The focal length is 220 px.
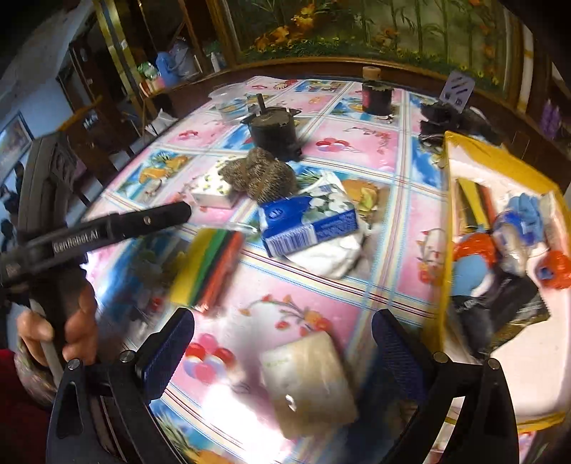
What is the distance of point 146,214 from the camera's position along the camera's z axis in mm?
136

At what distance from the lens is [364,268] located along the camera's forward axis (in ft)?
0.564

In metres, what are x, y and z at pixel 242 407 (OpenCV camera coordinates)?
(-0.028, 0.116, 0.125)

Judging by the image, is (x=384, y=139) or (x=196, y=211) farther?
(x=384, y=139)

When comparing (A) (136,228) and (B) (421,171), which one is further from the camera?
(B) (421,171)

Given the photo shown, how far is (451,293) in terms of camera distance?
117mm

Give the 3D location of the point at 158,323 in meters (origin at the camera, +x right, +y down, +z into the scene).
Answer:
(-0.115, 0.072, 0.173)

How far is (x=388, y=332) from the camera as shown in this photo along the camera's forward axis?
87 mm

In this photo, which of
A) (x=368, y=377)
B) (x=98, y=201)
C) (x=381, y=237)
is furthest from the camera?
(x=98, y=201)

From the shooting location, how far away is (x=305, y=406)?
10.5 centimetres

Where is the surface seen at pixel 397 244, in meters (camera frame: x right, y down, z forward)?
(0.104, -0.002, 0.178)

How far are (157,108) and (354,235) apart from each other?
231.6 centimetres

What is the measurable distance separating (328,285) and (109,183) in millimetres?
475

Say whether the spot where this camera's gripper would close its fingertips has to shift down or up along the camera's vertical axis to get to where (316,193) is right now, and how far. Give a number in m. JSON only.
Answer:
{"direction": "up", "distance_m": 0.081}

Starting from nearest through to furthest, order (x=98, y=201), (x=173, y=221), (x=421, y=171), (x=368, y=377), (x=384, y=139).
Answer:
(x=368, y=377) < (x=173, y=221) < (x=421, y=171) < (x=384, y=139) < (x=98, y=201)

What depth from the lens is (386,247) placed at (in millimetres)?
178

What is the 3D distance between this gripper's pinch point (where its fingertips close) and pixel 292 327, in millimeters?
37

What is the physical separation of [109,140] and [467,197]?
355.5cm

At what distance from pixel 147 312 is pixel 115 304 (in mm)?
59

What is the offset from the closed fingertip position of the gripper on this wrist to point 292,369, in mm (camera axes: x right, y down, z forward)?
(6, 40, -8)

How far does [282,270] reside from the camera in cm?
18.5

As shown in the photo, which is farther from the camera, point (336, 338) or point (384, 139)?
point (384, 139)

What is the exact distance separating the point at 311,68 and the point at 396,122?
3.498 feet

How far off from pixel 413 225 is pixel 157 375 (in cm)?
22.5

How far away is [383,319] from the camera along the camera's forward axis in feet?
0.308

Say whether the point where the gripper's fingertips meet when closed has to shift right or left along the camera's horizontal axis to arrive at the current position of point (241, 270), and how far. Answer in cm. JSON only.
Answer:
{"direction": "left", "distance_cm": 3.7}

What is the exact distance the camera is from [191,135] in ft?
1.266
